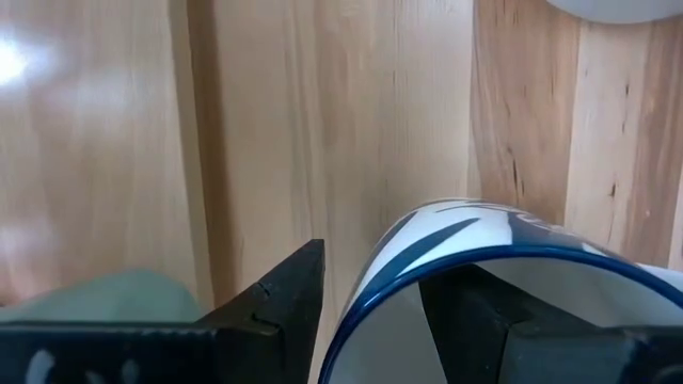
Q: Relative to my fingertips, how far to the side is the blue-and-white striped mug at (481, 245)? Round it. Reply in plain English.
A: 2 centimeters to the right to line up with the blue-and-white striped mug at (481, 245).
Q: In the camera's picture, would you move the gripper up or down to point at the blue-and-white striped mug at (481, 245)? Tell me briefly.
A: Direction: up.
